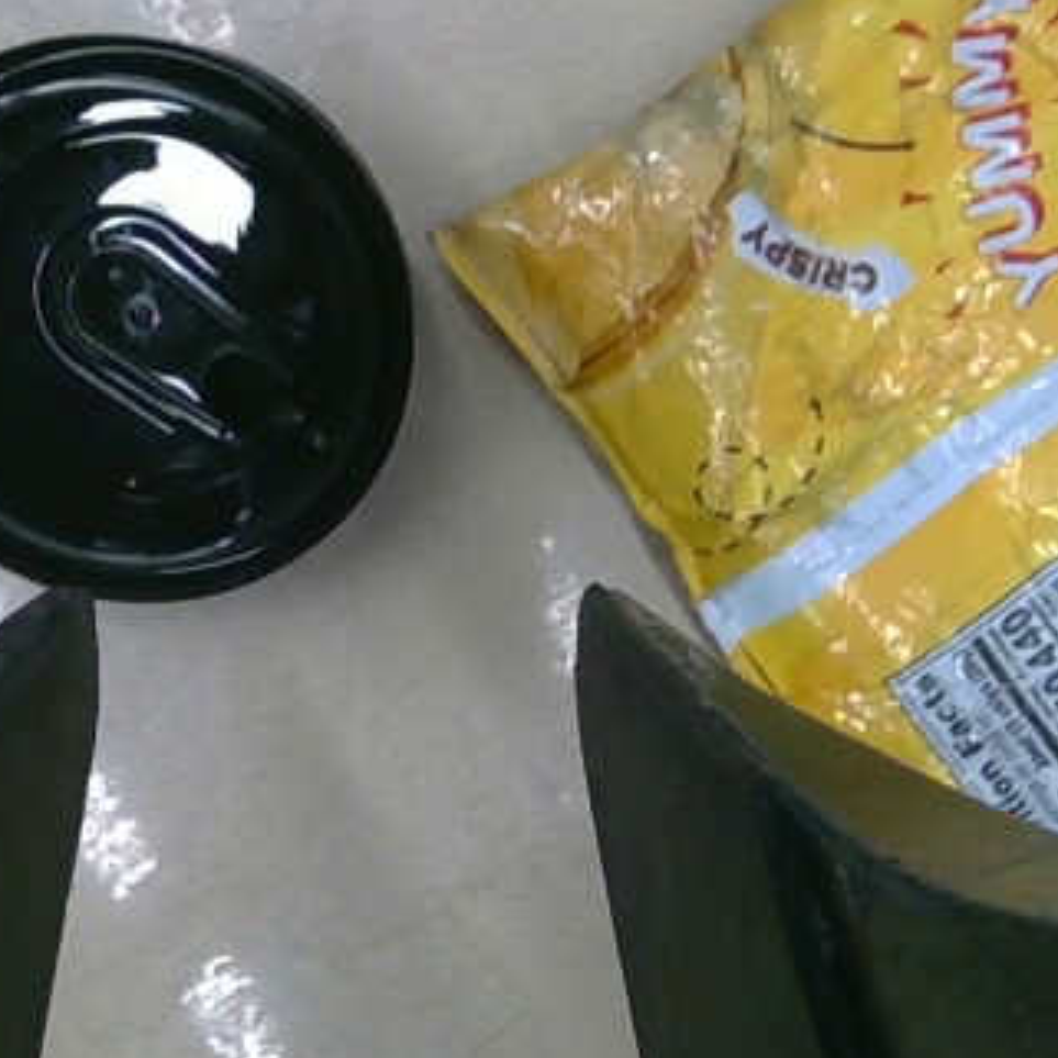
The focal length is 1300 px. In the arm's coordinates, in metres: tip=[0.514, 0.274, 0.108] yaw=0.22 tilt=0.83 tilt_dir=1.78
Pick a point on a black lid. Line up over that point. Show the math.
Black lid: pixel (126, 311)
Going straight down, the gripper lands at: (336, 535)
Gap right in the picture ~ -0.035 m
Gap up in the picture ~ 0.040 m
Picture right, in the arm's axes = (cos(yaw), sin(yaw)) = (cos(0.22), sin(0.22)) = (0.976, 0.218)
Picture up, in the arm's axes = (-sin(yaw), cos(yaw)) = (-0.218, 0.976)
Move = gap right * picture right + gap up * picture up = -0.035 * (0.976, 0.218) + 0.040 * (-0.218, 0.976) = (-0.043, 0.031) m
New position = tip + move = (0.514, 0.274) + (-0.043, 0.031) = (0.471, 0.305) m
Length of the move = sqrt((-0.043)**2 + 0.031**2) = 0.053 m
Lined up to begin with (within 0.02 m)? 0.053 >= 0.02, so no
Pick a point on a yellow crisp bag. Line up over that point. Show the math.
Yellow crisp bag: pixel (960, 311)
Going straight down, the gripper lands at: (336, 535)
Gap right in the picture ~ 0.100 m
Gap up in the picture ~ 0.039 m
Picture right, in the arm's axes = (cos(yaw), sin(yaw)) = (cos(0.22), sin(0.22)) = (0.976, 0.218)
Picture up, in the arm's axes = (-sin(yaw), cos(yaw)) = (-0.218, 0.976)
Move = gap right * picture right + gap up * picture up = 0.100 * (0.976, 0.218) + 0.039 * (-0.218, 0.976) = (0.089, 0.060) m
New position = tip + move = (0.514, 0.274) + (0.089, 0.060) = (0.603, 0.334) m
Length of the move = sqrt(0.089**2 + 0.060**2) = 0.107 m
Lined up to begin with (within 0.02 m)? 0.107 >= 0.02, so no
